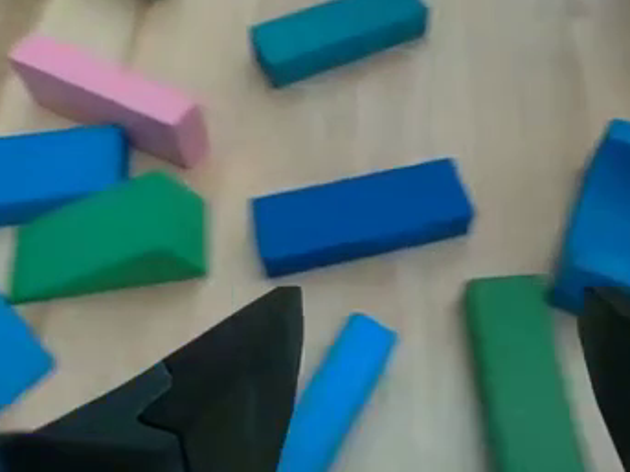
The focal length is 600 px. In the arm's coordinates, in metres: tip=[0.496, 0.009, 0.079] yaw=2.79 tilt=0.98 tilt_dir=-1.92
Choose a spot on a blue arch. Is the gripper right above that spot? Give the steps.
Blue arch: pixel (627, 215)
Going straight down, the gripper lands at: (419, 424)
Offset right in the image ≈ 0.070 m
Offset up in the image ≈ 0.063 m
Image right, in the arm's axes = (cos(yaw), sin(yaw)) = (cos(2.79), sin(2.79)) = (-0.939, 0.344)
Image up, in the arm's axes = (-sin(yaw), cos(yaw)) = (-0.344, -0.939)
Move = offset right × image right + offset up × image up = 0.070 × (-0.939, 0.344) + 0.063 × (-0.344, -0.939) = (-0.087, -0.035) m
Target = tip + move = (0.496, 0.009) + (-0.087, -0.035) = (0.409, -0.026) m
Distance to move = √((-0.087)² + (-0.035)²) = 0.094 m
Lined up (within 0.02 m)? 0.094 ≥ 0.02, so no
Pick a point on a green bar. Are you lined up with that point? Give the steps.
Green bar: pixel (528, 381)
Going straight down, the gripper lands at: (419, 424)
Offset right in the image ≈ 0.030 m
Offset up in the image ≈ 0.008 m
Image right, in the arm's axes = (cos(yaw), sin(yaw)) = (cos(2.79), sin(2.79)) = (-0.939, 0.344)
Image up, in the arm's axes = (-sin(yaw), cos(yaw)) = (-0.344, -0.939)
Move = offset right × image right + offset up × image up = 0.030 × (-0.939, 0.344) + 0.008 × (-0.344, -0.939) = (-0.031, 0.003) m
Target = tip + move = (0.496, 0.009) + (-0.031, 0.003) = (0.465, 0.012) m
Distance to move = √((-0.031)² + 0.003²) = 0.031 m
Lined up (within 0.02 m)? 0.031 ≥ 0.02, so no
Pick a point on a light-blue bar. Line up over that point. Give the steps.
Light-blue bar: pixel (326, 415)
Going straight down, the gripper lands at: (419, 424)
Offset right in the image ≈ -0.025 m
Offset up in the image ≈ -0.005 m
Image right, in the arm's axes = (cos(yaw), sin(yaw)) = (cos(2.79), sin(2.79)) = (-0.939, 0.344)
Image up, in the arm's axes = (-sin(yaw), cos(yaw)) = (-0.344, -0.939)
Move = offset right × image right + offset up × image up = -0.025 × (-0.939, 0.344) + (-0.005) × (-0.344, -0.939) = (0.025, -0.004) m
Target = tip + move = (0.496, 0.009) + (0.025, -0.004) = (0.521, 0.005) m
Distance to move = √(0.025² + (-0.004)²) = 0.025 m
Already lined up (within 0.02 m)? 0.025 ≥ 0.02, so no
